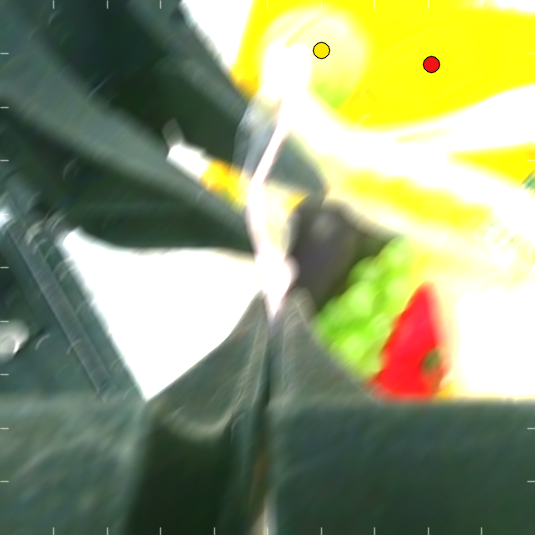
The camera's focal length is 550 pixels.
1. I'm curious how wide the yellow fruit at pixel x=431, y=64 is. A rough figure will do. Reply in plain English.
To fit around the yellow fruit at pixel x=431, y=64, the fingers should spread 0.06 m.
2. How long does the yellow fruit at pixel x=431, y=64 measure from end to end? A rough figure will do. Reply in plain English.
Taking its longest dimension, the yellow fruit at pixel x=431, y=64 measures about 0.11 m.
